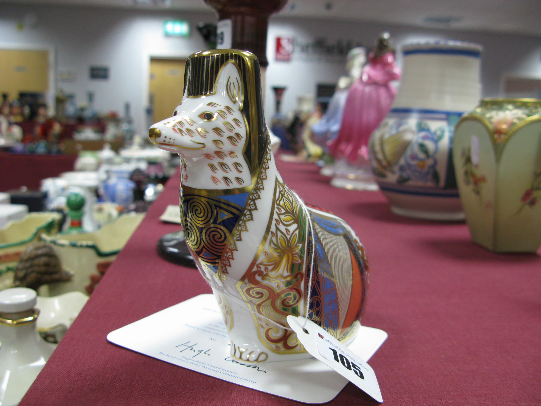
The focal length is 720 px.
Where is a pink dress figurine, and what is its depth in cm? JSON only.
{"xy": [366, 106], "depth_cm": 89.1}
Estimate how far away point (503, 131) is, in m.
0.57
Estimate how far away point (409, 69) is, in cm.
71.9
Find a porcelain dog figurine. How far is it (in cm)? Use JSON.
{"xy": [255, 216], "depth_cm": 37.8}
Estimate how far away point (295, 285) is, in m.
0.39
